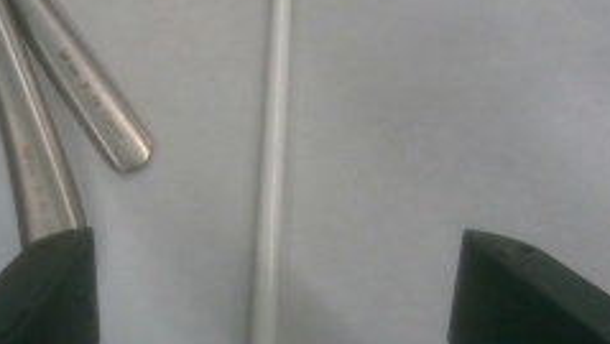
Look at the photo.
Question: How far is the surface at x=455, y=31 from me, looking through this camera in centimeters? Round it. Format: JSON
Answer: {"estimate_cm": 18}

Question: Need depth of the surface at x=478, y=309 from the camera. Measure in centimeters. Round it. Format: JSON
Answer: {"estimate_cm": 9}

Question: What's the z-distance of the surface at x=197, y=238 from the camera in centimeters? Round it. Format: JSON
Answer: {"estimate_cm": 15}

